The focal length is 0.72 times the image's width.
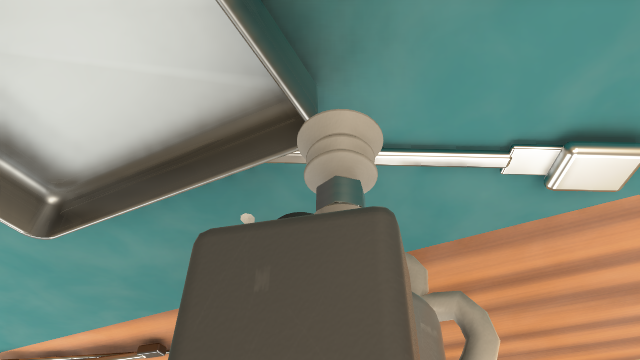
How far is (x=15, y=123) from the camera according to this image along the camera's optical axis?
7.44 inches

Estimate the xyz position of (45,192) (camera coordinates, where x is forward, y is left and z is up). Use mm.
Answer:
(221, 130, -6)

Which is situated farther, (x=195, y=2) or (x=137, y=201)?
(x=137, y=201)

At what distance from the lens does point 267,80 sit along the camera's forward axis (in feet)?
0.56

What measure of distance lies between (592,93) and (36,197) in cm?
24.4

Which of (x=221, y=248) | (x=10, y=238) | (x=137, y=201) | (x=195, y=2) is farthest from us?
(x=10, y=238)

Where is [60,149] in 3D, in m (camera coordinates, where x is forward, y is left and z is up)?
(0.200, 0.112, 0.013)

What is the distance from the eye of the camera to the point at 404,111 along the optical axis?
0.609 ft

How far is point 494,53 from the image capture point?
16.4 cm

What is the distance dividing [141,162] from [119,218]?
0.06m

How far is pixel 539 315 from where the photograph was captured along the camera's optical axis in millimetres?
343

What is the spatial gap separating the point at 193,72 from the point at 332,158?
0.08 m

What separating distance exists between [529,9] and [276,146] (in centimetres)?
9.6

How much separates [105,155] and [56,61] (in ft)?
0.16

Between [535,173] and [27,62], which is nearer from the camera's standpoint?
[27,62]

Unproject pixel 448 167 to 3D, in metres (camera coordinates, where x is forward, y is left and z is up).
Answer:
(0.211, -0.058, 0.006)

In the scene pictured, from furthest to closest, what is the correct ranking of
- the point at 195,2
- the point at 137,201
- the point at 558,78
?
the point at 137,201
the point at 558,78
the point at 195,2

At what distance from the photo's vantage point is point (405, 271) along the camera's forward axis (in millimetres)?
65

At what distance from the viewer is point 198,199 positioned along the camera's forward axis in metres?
0.23

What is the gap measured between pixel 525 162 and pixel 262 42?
5.06 inches

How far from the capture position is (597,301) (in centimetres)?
32.5

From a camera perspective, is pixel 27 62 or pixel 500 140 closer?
pixel 27 62

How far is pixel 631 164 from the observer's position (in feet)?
0.63
